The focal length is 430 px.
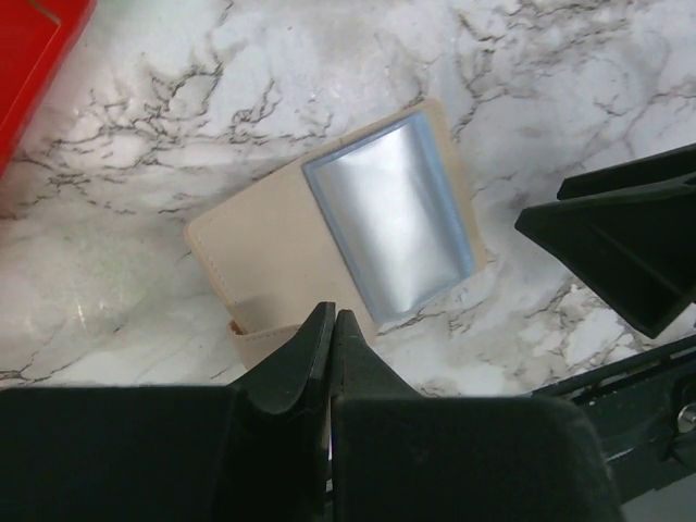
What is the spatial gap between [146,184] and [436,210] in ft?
0.457

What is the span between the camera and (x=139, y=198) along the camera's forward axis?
191mm

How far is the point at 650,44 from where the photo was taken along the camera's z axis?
0.274 m

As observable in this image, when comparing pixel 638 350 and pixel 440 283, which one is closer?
pixel 440 283

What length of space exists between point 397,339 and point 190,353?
11.8 cm

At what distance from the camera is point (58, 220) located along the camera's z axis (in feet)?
0.596

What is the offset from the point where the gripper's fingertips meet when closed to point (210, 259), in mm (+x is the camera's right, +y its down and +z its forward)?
(-46, -21, 9)

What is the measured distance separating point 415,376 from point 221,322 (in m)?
0.127

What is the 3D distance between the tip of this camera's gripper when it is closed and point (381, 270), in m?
0.069

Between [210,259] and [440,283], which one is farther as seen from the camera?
[440,283]

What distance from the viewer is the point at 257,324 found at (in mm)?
174

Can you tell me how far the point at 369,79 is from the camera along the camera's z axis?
8.46 inches

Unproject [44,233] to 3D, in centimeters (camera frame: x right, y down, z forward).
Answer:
(-13.2, -1.4, 18.1)

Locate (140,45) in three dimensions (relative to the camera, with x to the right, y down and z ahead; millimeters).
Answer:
(-88, -93, 177)

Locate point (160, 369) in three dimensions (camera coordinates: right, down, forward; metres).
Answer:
(-0.095, 0.052, 0.212)

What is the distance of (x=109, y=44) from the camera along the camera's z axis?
17.3 centimetres

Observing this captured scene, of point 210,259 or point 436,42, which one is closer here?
point 210,259

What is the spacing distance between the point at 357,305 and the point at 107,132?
13.8 centimetres

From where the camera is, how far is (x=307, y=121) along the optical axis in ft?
0.685

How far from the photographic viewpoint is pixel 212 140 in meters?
0.196

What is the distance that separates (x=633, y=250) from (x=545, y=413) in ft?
0.605

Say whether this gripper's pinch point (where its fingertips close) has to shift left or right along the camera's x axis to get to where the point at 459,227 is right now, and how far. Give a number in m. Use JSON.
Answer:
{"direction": "right", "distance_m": 0.065}

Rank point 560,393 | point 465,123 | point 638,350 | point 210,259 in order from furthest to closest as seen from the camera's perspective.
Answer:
point 638,350 → point 560,393 → point 465,123 → point 210,259

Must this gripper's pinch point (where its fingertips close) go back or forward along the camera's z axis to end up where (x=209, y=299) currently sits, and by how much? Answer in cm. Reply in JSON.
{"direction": "forward", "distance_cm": 6.4}

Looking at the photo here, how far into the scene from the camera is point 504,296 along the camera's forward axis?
28.0 cm

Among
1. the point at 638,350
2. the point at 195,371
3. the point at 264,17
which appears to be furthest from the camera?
the point at 638,350

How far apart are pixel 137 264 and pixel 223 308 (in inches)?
1.79
